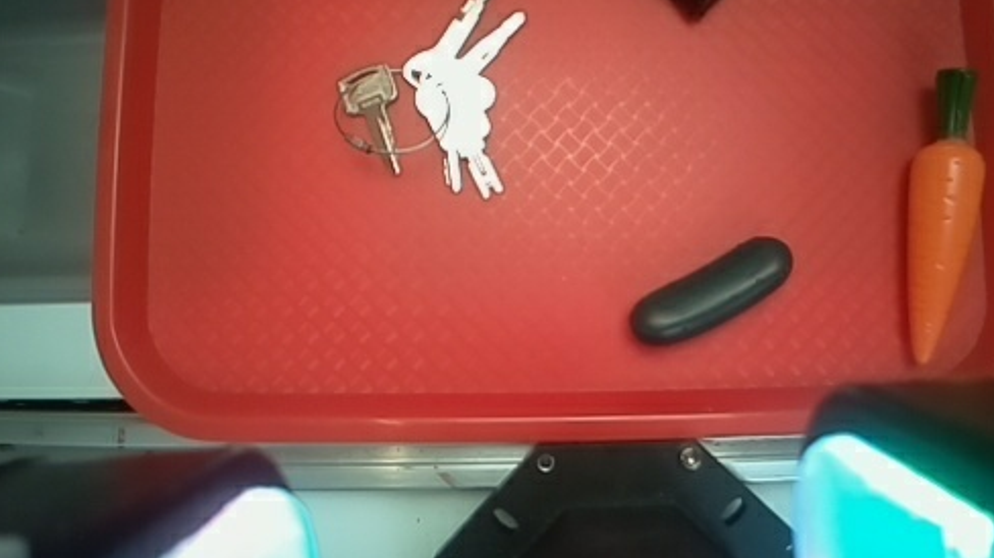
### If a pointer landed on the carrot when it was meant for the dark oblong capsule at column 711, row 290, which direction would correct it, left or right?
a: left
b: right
a

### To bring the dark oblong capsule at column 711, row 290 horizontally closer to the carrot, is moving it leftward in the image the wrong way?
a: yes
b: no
a

